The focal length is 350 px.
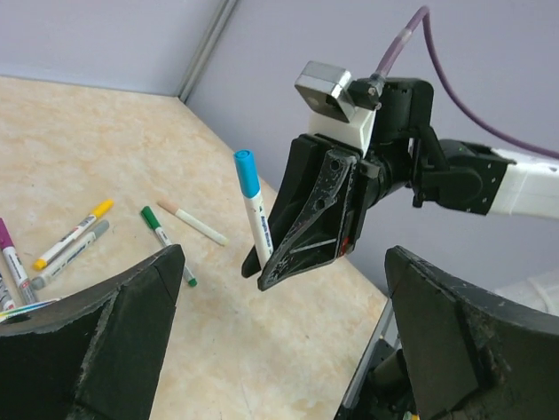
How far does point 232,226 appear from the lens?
60.4 cm

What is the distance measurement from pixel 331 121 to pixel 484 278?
59.6 centimetres

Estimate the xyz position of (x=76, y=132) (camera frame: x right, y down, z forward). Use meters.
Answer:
(-0.322, -0.123, 0.549)

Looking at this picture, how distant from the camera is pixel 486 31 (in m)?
0.602

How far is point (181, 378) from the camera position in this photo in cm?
35.4

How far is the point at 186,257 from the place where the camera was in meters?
0.487

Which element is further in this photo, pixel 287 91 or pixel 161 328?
pixel 287 91

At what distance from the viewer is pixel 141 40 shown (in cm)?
72.5

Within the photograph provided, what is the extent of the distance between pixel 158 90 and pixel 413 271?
88.2 cm

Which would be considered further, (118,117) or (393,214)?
(393,214)

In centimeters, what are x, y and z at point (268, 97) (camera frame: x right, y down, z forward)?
(-2.6, -26.9, 82.8)

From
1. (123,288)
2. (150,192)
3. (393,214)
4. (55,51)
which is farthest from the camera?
(393,214)

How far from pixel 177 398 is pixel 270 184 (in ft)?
1.941

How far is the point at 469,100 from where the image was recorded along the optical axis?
633 mm

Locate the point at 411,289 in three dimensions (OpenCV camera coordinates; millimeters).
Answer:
(45, 27, 118)

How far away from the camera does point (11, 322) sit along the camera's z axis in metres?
0.071

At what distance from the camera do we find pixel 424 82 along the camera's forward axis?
312mm

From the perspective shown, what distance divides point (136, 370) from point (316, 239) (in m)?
0.206

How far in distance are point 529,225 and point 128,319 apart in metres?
0.749

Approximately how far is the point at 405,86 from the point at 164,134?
0.531 meters

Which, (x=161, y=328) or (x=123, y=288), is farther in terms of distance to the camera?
(x=161, y=328)

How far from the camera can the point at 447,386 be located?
9.2cm

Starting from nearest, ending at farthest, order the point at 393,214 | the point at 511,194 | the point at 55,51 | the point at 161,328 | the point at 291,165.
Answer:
the point at 161,328 < the point at 291,165 < the point at 511,194 < the point at 55,51 < the point at 393,214
